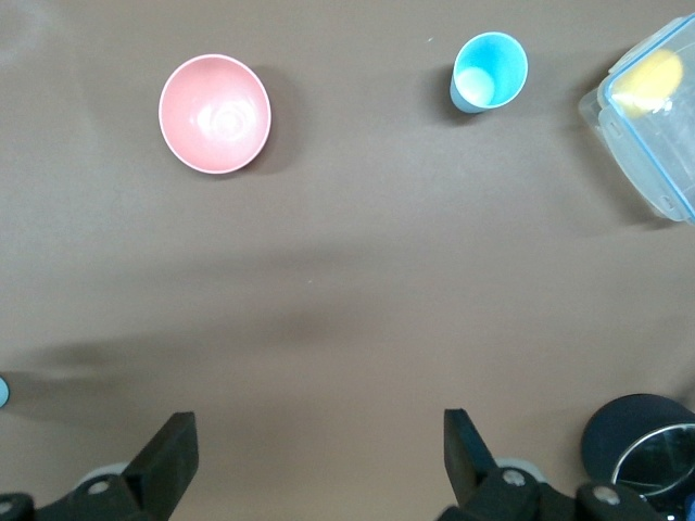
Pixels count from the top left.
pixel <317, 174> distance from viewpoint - 54.3 centimeters
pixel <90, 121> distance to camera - 55.1 centimeters
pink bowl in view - Yes
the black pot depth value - 51.7 centimeters
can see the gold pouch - No
